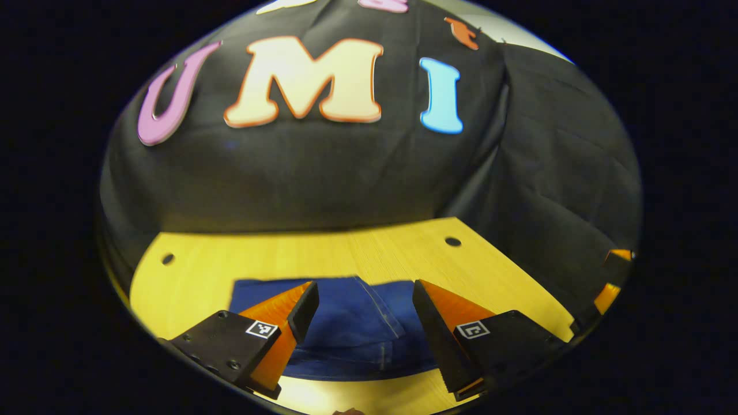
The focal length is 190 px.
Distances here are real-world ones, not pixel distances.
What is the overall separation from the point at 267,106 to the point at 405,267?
0.511 m

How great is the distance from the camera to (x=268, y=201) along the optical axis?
399 mm

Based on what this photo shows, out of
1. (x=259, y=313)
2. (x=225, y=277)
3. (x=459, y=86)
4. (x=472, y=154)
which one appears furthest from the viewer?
(x=472, y=154)

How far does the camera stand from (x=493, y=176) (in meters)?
0.675

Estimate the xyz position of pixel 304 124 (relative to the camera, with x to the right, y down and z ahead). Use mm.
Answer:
(-135, -207, 331)

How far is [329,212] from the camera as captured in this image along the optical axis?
0.480 metres

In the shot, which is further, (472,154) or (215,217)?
(472,154)

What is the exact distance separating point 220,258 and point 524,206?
1.100m

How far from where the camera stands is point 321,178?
41.8cm

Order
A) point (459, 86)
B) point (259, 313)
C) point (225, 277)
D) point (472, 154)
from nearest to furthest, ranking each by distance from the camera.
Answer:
point (259, 313) < point (225, 277) < point (459, 86) < point (472, 154)

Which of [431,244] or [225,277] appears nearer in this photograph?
[225,277]

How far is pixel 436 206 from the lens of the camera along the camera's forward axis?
2.033ft

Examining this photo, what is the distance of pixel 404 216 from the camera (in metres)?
0.586

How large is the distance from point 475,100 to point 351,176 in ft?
1.706

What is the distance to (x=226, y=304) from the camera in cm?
23.6

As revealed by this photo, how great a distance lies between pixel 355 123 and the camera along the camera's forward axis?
14.58 inches

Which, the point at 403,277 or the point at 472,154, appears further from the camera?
the point at 472,154

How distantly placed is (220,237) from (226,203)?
13.4 cm

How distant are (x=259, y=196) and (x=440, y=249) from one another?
501 mm

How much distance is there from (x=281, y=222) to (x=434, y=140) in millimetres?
490

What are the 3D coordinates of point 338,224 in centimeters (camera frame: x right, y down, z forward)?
(-8.4, 4.3, 51.3)

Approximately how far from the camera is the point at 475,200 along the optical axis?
0.709 meters

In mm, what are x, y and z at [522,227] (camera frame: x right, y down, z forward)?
(697, 86, 616)
